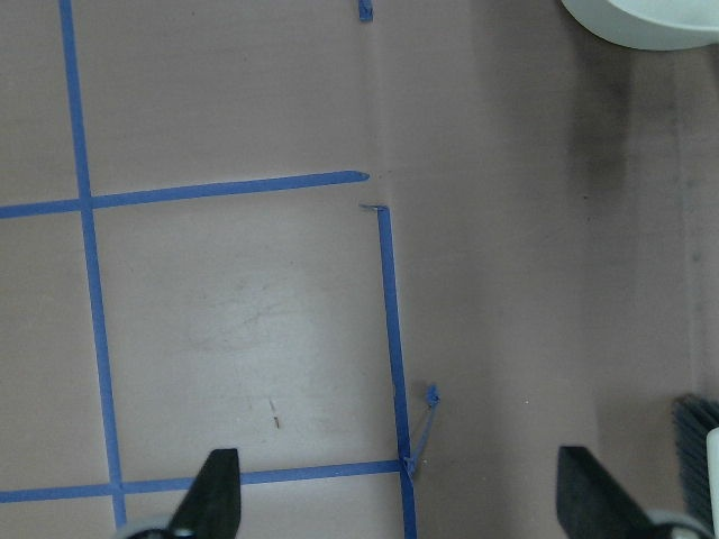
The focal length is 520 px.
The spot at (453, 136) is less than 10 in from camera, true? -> no
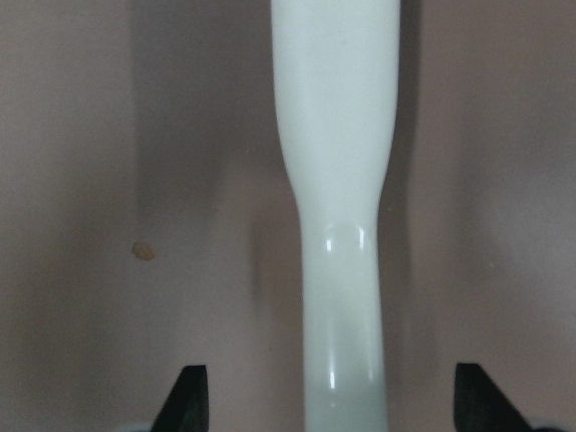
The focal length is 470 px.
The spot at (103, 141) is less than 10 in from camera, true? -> yes
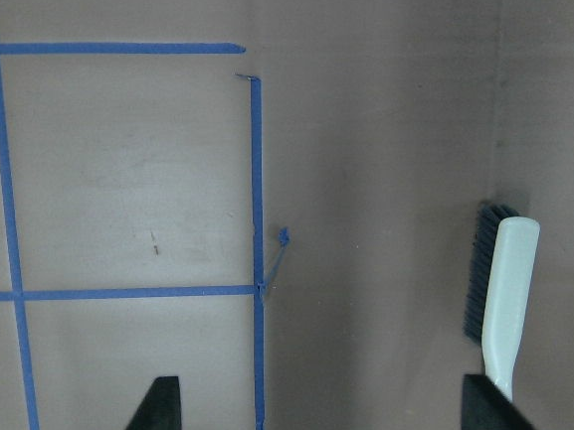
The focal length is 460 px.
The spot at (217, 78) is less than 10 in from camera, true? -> no
